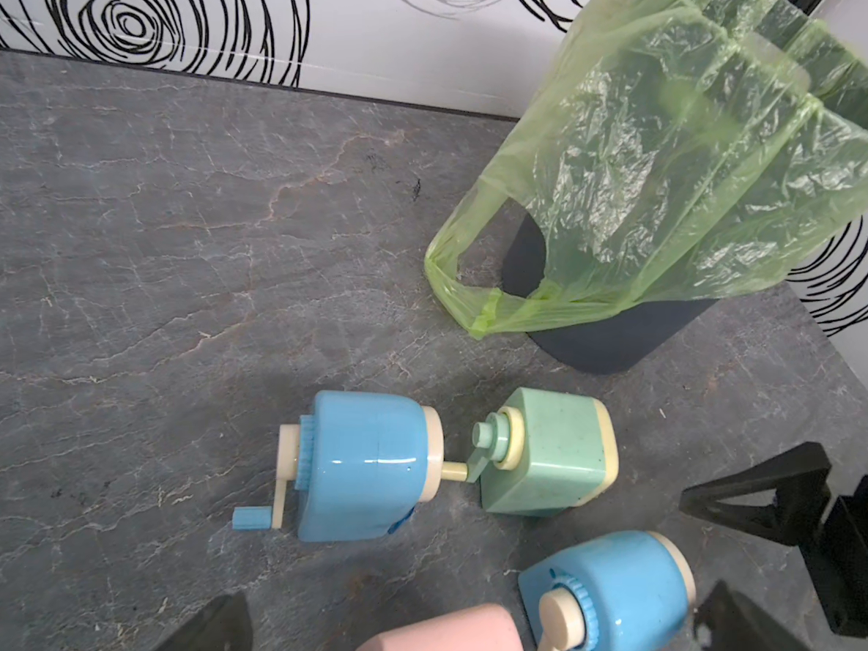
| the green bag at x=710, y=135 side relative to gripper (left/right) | right |
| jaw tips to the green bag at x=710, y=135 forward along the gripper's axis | 0.20 m |
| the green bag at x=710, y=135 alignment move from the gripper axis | 0.12 m to the right, 0.06 m up |
